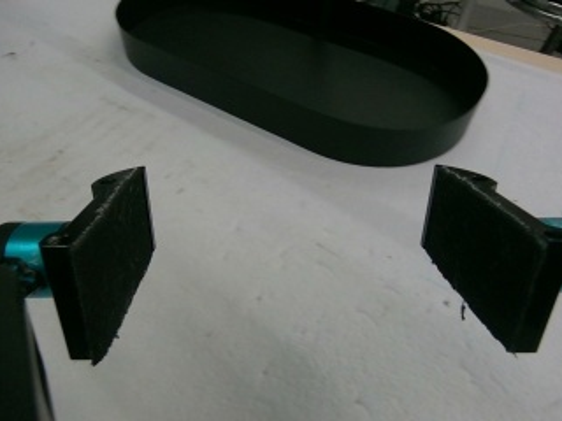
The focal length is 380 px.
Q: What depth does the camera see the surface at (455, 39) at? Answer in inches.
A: Approximately 11.3 in.
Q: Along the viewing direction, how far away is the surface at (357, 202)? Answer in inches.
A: 8.6 in from the camera.
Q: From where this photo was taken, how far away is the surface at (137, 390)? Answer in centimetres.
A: That's 14.7 cm.
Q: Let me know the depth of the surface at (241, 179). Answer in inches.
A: Around 8.8 in.
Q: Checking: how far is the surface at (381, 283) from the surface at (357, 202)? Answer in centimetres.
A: About 5.1 cm apart.
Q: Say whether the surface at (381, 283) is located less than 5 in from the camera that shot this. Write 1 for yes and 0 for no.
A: 0
